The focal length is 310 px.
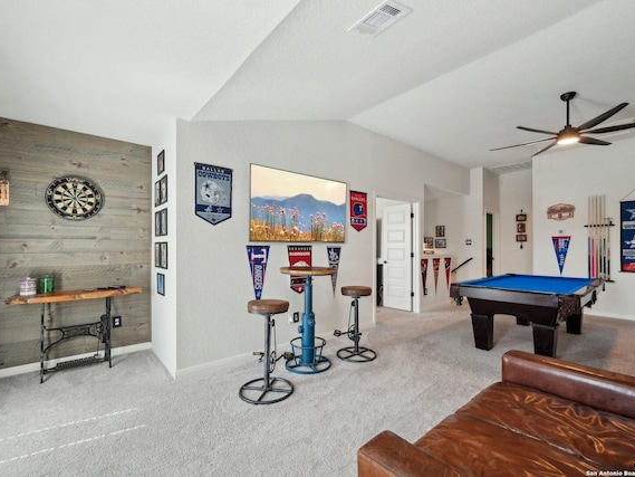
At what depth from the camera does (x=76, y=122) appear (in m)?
3.14

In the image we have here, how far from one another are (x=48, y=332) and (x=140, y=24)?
3083 mm

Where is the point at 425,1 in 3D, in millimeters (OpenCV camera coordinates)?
(668, -1458, 1902)

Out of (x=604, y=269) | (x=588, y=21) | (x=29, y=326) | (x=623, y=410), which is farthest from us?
(x=604, y=269)

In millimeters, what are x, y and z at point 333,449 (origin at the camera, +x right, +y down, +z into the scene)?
(97, 1286, 1899)

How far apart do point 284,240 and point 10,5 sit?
2623mm

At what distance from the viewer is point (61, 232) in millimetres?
3290

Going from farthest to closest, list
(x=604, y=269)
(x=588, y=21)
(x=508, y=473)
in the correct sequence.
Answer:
(x=604, y=269) > (x=588, y=21) > (x=508, y=473)

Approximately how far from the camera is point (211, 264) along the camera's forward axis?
10.3ft

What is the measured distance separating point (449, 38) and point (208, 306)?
310 cm

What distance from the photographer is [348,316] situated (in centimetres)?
427

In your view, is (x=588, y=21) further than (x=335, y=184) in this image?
No

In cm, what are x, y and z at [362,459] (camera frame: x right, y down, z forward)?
(15, 73, 103)

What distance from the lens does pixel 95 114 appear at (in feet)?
9.74

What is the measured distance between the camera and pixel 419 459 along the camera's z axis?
959mm

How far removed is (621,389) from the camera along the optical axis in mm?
1414

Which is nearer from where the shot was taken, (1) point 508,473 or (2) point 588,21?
(1) point 508,473

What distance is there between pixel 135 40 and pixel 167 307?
2298mm

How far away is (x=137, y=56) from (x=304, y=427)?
2738 mm

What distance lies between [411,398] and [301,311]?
1635 millimetres

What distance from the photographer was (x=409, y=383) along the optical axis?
9.01ft

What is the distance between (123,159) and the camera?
12.0 ft

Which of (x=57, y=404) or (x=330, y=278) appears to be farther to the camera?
(x=330, y=278)
